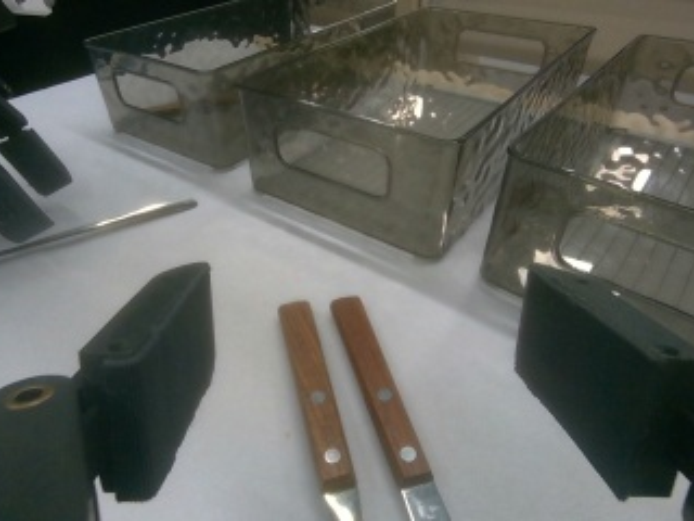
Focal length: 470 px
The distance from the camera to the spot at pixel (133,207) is 32.6 centimeters.
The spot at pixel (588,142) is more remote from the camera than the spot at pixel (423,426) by 15.6 centimeters.
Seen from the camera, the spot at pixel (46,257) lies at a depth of 28.1 centimeters.
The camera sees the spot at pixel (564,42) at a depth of 40.5 centimeters.
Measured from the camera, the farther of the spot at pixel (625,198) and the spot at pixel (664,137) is the spot at pixel (664,137).
